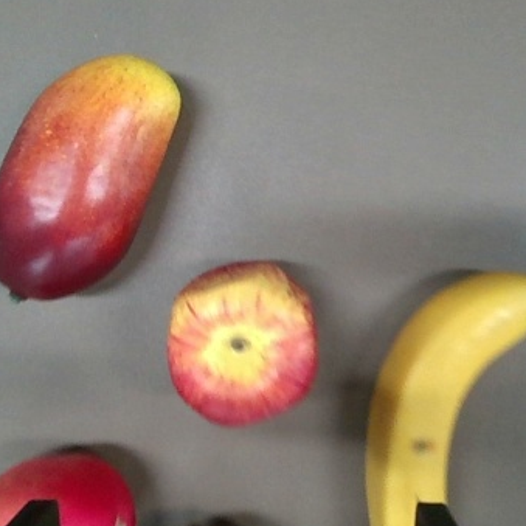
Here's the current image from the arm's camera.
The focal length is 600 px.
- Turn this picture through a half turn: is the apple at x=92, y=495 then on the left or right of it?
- right
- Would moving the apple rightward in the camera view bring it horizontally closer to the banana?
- yes
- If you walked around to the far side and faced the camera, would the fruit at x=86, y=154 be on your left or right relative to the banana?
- right
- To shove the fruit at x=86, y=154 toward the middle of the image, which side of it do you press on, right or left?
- left
